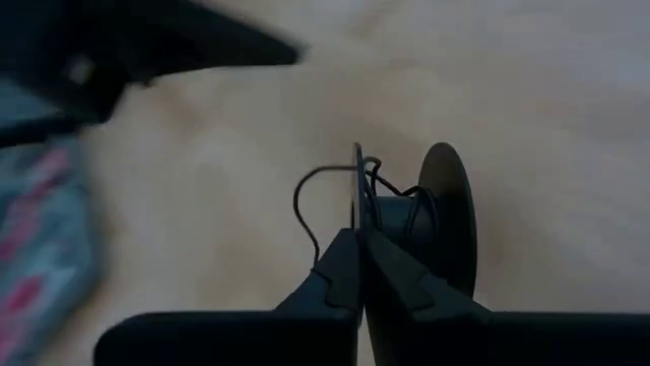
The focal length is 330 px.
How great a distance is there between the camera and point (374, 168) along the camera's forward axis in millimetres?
189

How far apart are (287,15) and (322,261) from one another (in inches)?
10.69

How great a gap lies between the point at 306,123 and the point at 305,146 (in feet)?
0.06

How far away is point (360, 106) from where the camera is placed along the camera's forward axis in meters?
0.21

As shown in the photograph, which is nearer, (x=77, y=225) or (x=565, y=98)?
(x=565, y=98)

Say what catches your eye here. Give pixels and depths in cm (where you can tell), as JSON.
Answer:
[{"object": "cord", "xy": [375, 177]}, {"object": "round black puck", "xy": [446, 229], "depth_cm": 12.1}]

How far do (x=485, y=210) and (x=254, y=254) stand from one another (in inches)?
5.60

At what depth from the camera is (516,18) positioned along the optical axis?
17.9cm

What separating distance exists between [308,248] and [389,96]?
0.11m

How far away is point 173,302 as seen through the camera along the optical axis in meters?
0.24

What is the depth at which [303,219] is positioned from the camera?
8.16 inches

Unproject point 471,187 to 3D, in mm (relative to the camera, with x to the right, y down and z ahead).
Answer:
(71, 2, 162)

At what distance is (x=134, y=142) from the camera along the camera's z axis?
35.3 cm

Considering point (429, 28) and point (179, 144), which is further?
point (179, 144)

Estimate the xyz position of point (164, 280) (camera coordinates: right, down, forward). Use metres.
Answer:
(-0.127, 0.074, 0.255)

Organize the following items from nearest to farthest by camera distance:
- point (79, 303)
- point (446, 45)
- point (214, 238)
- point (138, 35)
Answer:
point (138, 35) < point (446, 45) < point (214, 238) < point (79, 303)

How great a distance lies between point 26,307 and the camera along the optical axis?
12.20 inches

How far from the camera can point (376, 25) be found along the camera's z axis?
231 millimetres
